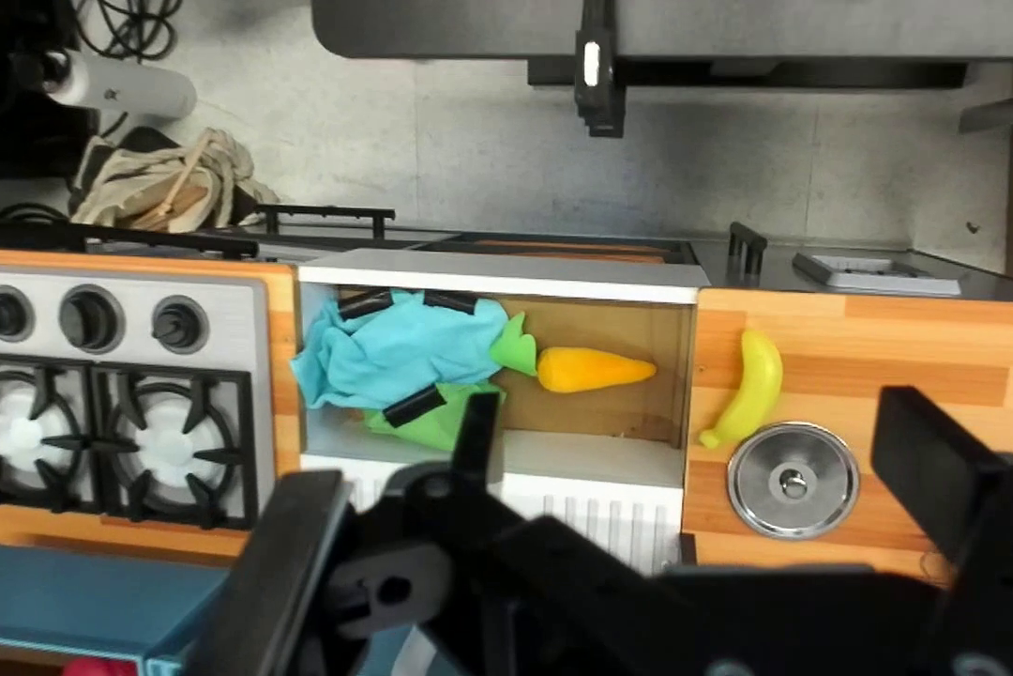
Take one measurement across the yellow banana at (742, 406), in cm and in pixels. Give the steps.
Real size ≈ 8.9 cm
Endpoints: (726, 446), (771, 341)
Size in the image = √((771 − 726)² + (446 − 341)²) = 114 px
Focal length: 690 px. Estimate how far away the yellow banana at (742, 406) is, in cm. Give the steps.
Depth = focal length × real size ÷ size in the image = 690 × 8.9 ÷ 114 = 53.9 cm
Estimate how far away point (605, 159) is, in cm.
111.9
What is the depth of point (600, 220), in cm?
114.1
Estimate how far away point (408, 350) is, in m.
0.641
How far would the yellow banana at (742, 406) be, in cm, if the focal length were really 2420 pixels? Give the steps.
Depth = focal length × real size ÷ size in the image = 2420 × 8.9 ÷ 114 = 188.9 cm
